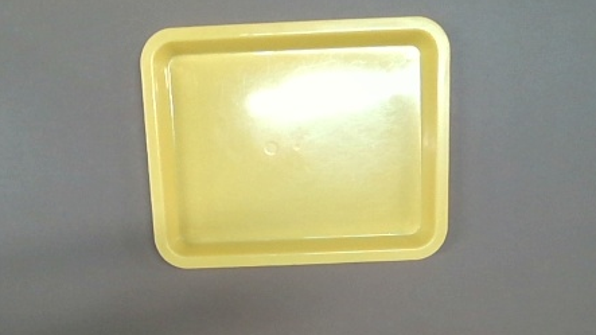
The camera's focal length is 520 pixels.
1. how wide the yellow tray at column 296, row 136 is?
33.0 centimeters
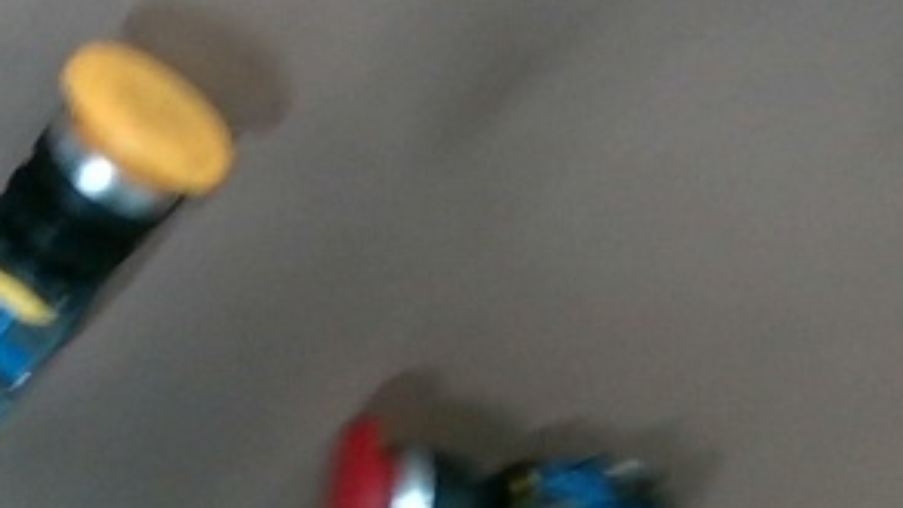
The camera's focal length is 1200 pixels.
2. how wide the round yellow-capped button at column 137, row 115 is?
3.7 centimeters
